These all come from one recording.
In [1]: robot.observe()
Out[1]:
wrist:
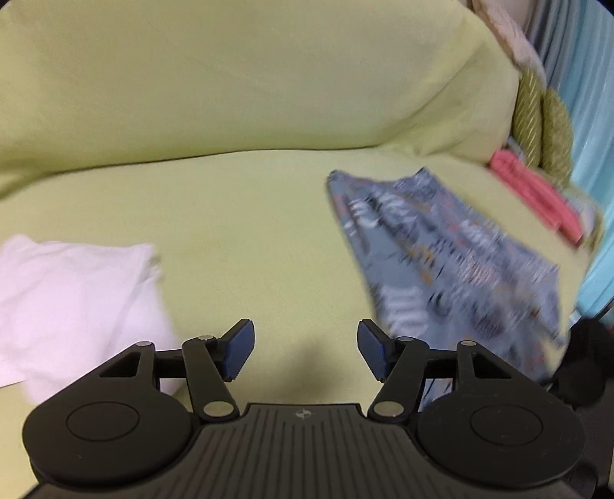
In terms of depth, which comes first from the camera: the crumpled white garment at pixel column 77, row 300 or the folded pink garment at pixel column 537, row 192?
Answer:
The crumpled white garment
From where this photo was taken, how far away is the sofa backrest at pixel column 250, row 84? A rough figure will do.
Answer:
About 0.39 meters
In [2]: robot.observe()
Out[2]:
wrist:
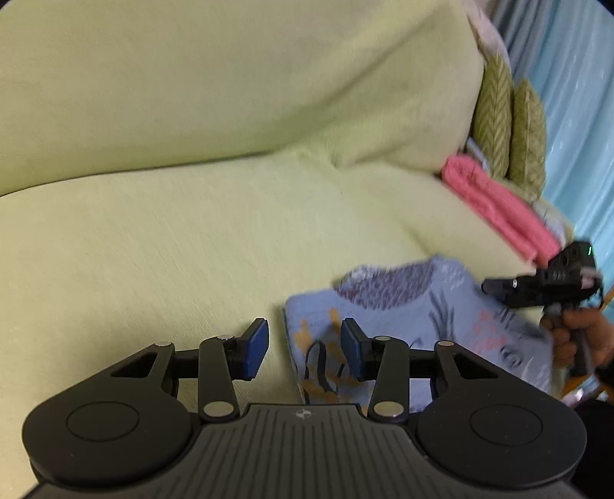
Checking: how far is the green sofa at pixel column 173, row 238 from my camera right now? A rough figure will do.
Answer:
About 0.22 meters
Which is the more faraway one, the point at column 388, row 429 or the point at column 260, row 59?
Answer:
The point at column 260, row 59
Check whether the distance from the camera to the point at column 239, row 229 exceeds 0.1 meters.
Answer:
Yes
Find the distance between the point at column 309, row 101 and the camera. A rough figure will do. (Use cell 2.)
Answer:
About 0.36 meters
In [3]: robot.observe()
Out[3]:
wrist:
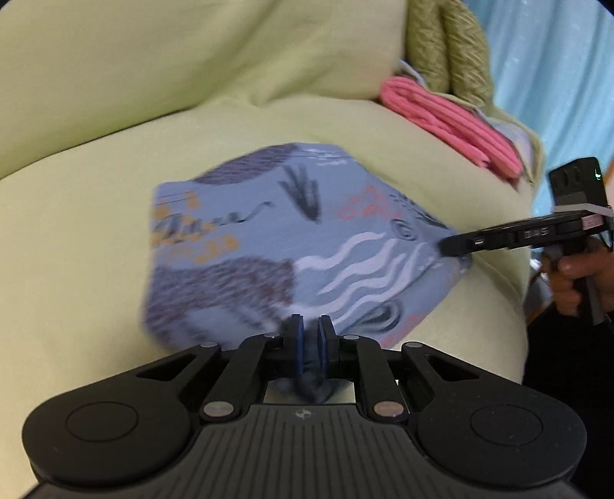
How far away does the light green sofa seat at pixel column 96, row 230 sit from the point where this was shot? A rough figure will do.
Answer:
About 0.21 meters
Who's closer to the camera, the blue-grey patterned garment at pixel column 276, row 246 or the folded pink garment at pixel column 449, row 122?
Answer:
The blue-grey patterned garment
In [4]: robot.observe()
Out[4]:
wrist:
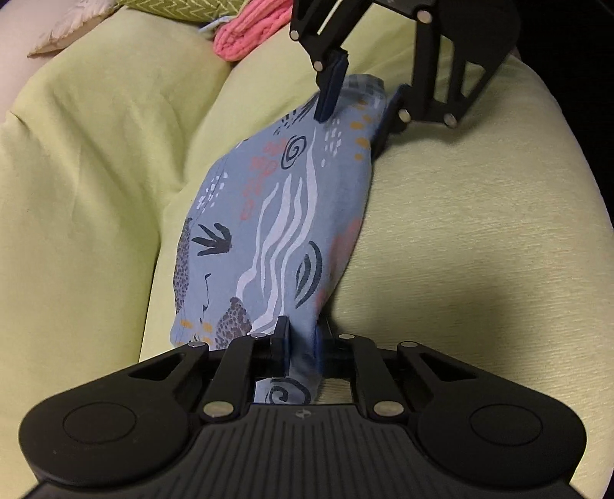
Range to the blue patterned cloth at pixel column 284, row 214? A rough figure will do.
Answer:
About 0.21 meters
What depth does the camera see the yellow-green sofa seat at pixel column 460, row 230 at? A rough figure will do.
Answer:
About 0.14 meters
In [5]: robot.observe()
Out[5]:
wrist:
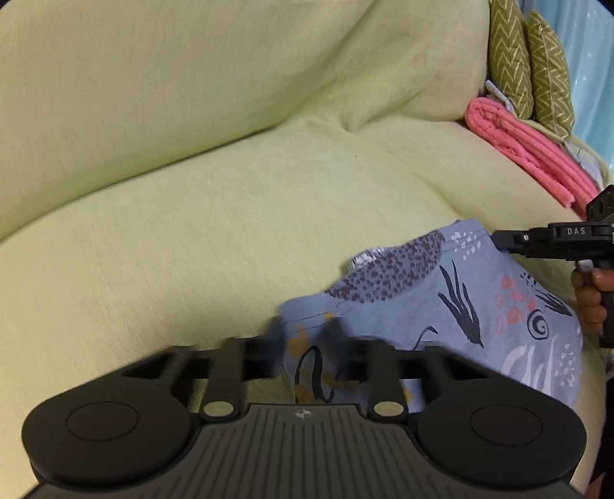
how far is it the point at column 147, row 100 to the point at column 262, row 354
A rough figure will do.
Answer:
About 0.26 meters
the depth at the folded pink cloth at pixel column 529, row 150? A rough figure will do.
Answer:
About 0.48 meters
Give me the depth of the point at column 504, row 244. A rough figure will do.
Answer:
About 0.23 meters
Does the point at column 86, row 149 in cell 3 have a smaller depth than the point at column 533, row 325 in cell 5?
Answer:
No
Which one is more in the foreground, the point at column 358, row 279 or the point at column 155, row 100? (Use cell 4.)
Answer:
The point at column 358, row 279
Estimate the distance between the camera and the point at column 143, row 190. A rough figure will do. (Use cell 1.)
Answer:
About 0.36 meters
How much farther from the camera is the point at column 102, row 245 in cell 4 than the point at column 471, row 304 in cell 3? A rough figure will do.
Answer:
0.17 meters
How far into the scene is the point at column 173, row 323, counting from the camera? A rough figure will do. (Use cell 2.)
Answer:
About 0.16 meters
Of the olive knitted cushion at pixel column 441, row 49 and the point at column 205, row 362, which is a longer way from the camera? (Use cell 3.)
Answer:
The olive knitted cushion at pixel column 441, row 49
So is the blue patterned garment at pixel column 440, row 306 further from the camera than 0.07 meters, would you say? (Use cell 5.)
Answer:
Yes
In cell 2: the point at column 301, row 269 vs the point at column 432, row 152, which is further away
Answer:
The point at column 432, row 152
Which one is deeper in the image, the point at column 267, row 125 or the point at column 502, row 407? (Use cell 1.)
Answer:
The point at column 267, row 125
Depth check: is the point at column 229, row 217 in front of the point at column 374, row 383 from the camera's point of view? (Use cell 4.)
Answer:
No
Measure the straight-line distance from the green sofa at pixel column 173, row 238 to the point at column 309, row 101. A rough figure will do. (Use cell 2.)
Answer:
About 0.27 meters
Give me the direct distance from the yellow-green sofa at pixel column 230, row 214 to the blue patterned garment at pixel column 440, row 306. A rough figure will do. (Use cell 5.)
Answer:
About 0.19 meters
